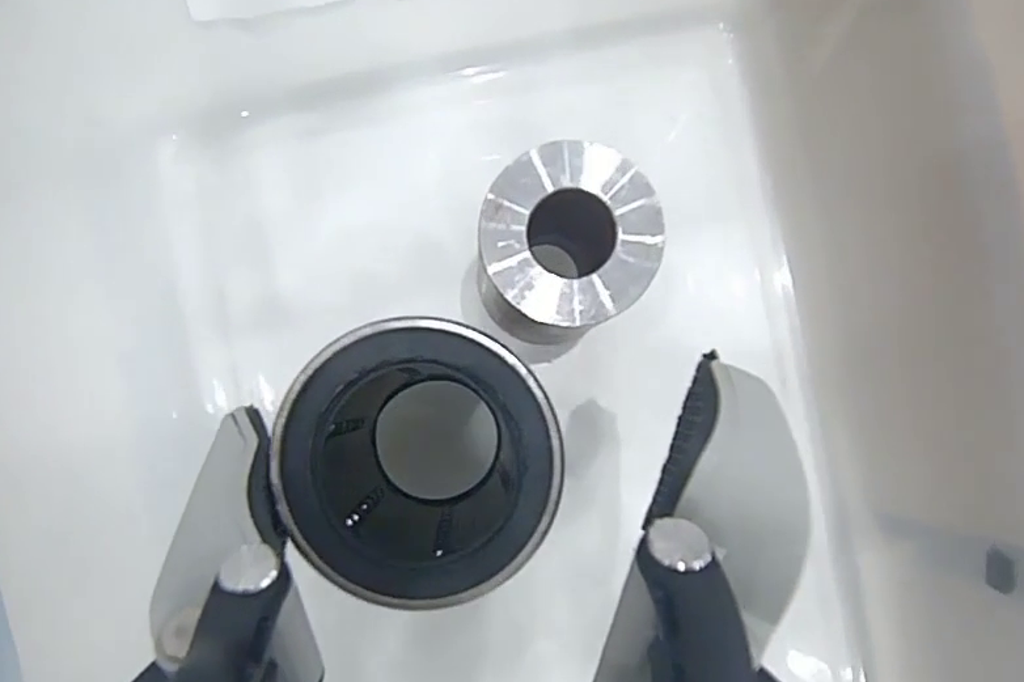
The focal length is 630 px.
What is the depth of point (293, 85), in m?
0.169
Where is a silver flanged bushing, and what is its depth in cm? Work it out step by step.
Position in the image: (571, 248)
Edges: (571, 140), (571, 341)
Span in pixels = 341 - 140 = 201 px
Physical span ~ 4.1 cm
Depth = focal length * physical span / span in pixels = 630 * 4.1 / 201 = 12.9 cm
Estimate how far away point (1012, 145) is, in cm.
10.2
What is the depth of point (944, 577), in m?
0.142
